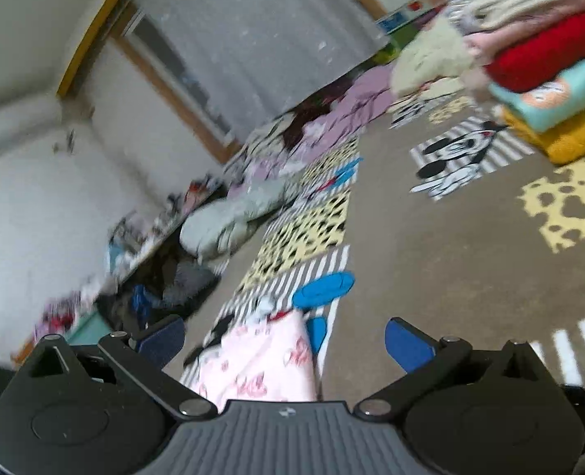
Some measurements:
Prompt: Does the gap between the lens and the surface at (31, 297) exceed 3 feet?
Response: yep

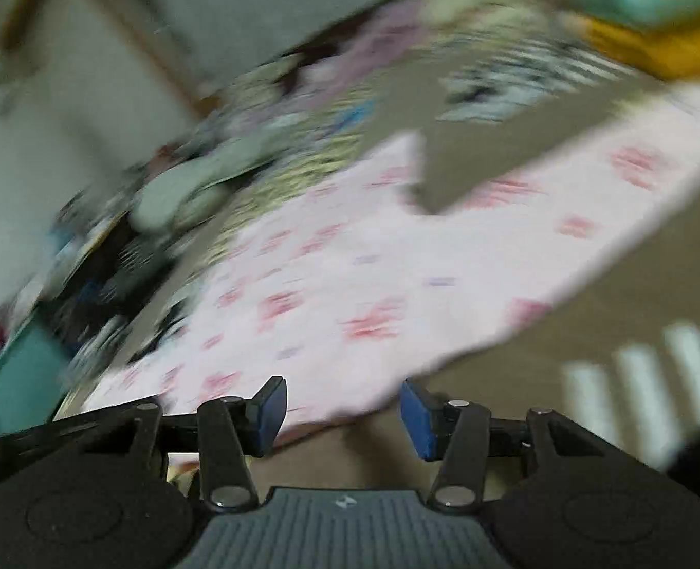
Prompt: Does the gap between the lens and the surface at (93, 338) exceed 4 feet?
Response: nope

